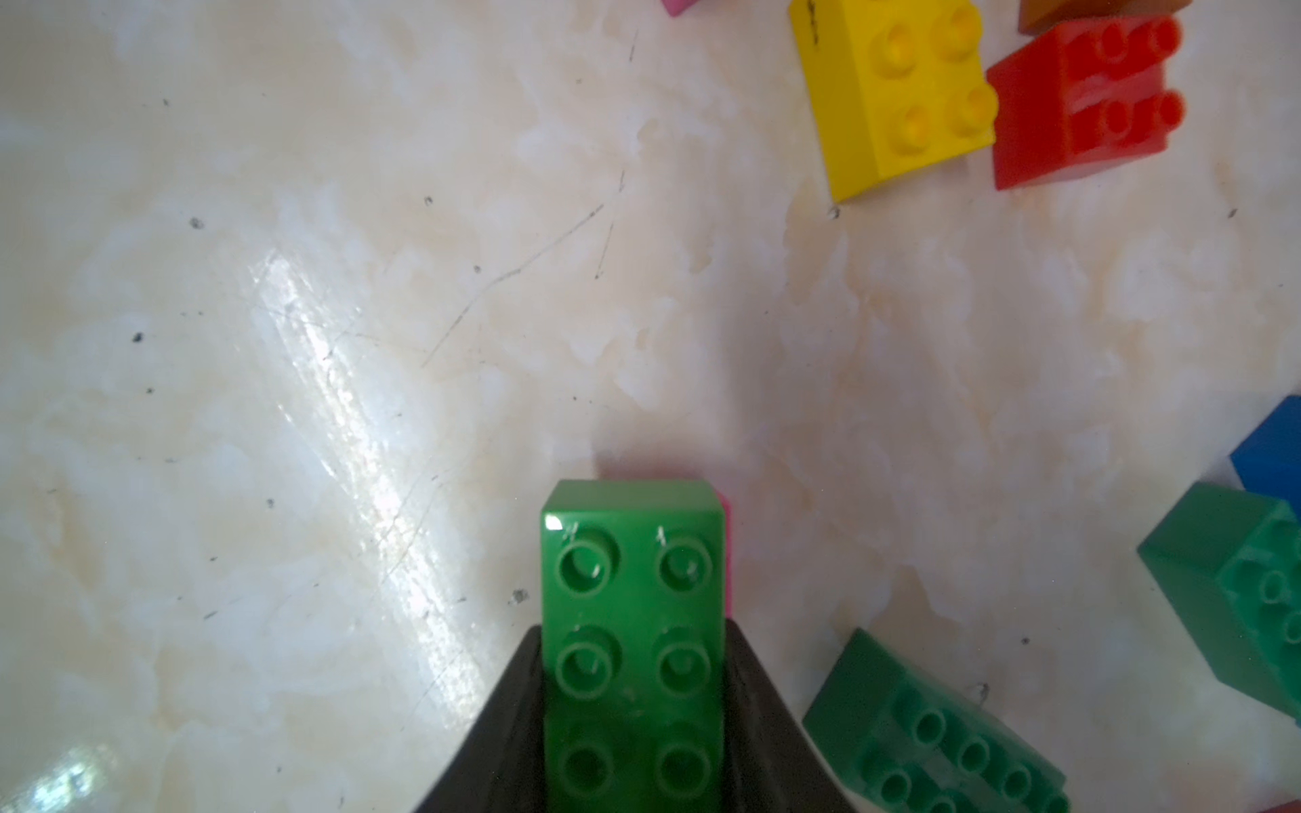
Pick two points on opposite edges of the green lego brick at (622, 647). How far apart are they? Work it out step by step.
Real span ≈ 3.2 cm
Opposite edges: (542, 647), (724, 647)
Apparent span = 724 − 542 = 182 px
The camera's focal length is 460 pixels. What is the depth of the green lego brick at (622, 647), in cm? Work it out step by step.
Depth = focal length × real span / apparent span = 460 × 3.2 / 182 = 8.1 cm
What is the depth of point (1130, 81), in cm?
11.5
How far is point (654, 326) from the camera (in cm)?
11.6
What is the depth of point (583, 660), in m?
0.080
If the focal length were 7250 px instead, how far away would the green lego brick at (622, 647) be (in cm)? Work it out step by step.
Depth = focal length × real span / apparent span = 7250 × 3.2 / 182 = 127.5 cm
